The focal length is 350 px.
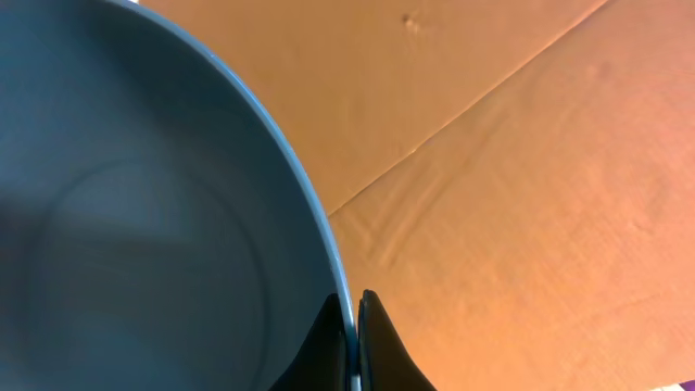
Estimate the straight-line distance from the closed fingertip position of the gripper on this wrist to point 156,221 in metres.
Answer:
0.097

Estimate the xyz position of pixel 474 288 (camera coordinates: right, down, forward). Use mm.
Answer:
(166, 121, 448)

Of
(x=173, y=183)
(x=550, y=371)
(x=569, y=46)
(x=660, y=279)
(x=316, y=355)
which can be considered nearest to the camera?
(x=316, y=355)

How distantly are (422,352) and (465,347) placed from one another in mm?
62

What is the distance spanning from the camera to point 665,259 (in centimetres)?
35.7

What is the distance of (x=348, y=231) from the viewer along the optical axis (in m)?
0.488

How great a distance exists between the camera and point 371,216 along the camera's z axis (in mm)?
468

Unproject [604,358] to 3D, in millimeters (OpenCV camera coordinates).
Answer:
(310, 197, 416)

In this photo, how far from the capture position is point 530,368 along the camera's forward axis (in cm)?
45.5

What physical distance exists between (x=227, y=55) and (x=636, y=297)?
1.852 ft

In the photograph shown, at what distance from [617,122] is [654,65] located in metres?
0.053

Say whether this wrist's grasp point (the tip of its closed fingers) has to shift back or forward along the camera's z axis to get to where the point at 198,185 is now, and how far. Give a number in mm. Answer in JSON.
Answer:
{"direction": "forward", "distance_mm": 46}

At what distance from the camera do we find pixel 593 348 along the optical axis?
1.365 ft

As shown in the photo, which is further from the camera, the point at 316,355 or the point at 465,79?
the point at 465,79

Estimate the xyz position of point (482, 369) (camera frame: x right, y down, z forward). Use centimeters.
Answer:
(19.1, 24.3, 48.2)

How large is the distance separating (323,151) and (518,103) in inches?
9.18

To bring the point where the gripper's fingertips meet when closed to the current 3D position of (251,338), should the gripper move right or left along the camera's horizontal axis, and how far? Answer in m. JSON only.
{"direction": "left", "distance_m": 0.038}

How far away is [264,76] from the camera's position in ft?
1.497

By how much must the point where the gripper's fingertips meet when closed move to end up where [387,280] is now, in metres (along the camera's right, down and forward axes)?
(0.060, 0.086, 0.396)

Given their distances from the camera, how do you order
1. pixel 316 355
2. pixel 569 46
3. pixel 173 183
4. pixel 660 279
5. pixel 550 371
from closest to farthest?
pixel 316 355 < pixel 173 183 < pixel 569 46 < pixel 660 279 < pixel 550 371

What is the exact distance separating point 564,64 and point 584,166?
0.105 meters

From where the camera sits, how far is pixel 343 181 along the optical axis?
0.466 meters

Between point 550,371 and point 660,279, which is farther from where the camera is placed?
point 550,371

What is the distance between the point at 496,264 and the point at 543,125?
6.74 inches

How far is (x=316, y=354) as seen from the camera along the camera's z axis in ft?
0.212

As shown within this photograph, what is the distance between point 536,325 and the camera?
0.433 meters
